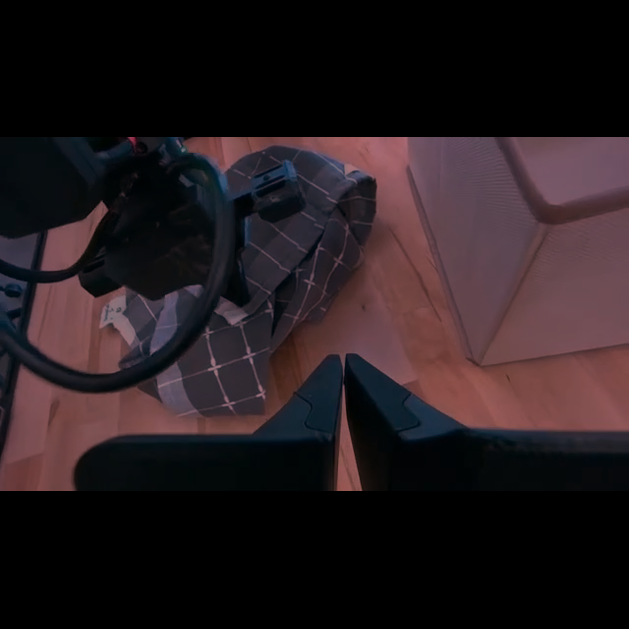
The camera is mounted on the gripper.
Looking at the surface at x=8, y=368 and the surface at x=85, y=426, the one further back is the surface at x=8, y=368.
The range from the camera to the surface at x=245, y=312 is 0.293 m.
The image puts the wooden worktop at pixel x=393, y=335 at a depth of 0.318 m.
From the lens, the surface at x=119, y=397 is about 0.350 m away.
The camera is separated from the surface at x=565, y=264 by 0.142 m.
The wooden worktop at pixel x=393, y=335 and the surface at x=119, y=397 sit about 0.305 m from each other.
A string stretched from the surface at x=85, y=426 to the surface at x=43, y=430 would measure 0.053 m.
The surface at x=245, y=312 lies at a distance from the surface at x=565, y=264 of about 0.234 m.
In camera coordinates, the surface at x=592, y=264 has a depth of 0.144 m.
